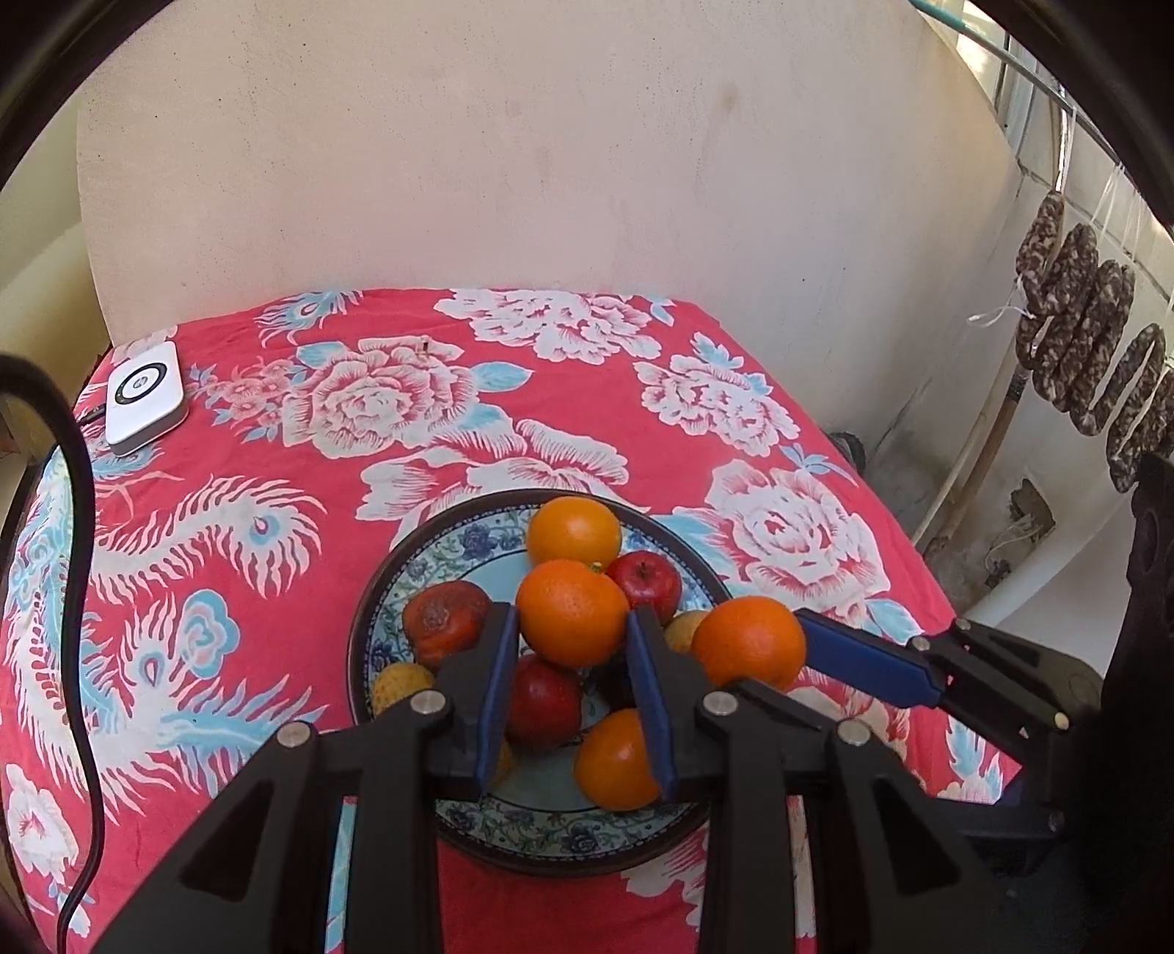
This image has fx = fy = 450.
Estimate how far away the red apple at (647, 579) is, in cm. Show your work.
Physical size: about 2.8 cm
Opposite edges: (627, 553), (674, 614)
Apparent size = sqrt((674 - 627)^2 + (614 - 553)^2) = 77 px
Depth = focal length * physical size / apparent size = 450 * 2.8 / 77 = 16.4 cm
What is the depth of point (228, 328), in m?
0.243
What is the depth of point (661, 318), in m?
0.379
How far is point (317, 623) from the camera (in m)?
0.148
